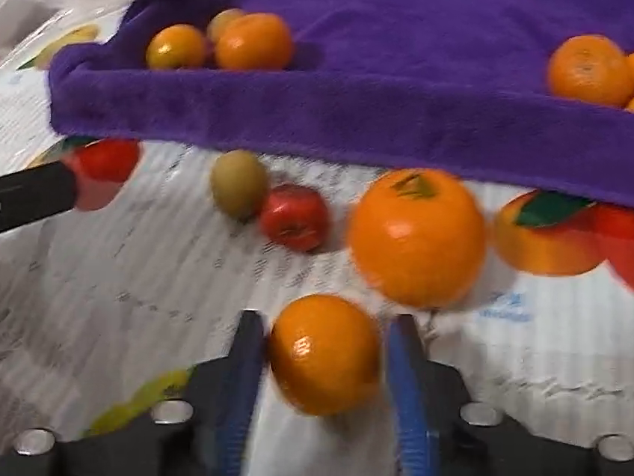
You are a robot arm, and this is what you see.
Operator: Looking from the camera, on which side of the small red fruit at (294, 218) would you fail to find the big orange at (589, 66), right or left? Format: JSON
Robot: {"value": "left"}
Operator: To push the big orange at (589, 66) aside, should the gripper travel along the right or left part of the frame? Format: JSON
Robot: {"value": "right"}
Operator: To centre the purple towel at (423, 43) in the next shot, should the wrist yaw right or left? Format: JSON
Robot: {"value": "right"}
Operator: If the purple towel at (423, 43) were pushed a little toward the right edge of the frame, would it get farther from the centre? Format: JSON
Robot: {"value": "yes"}
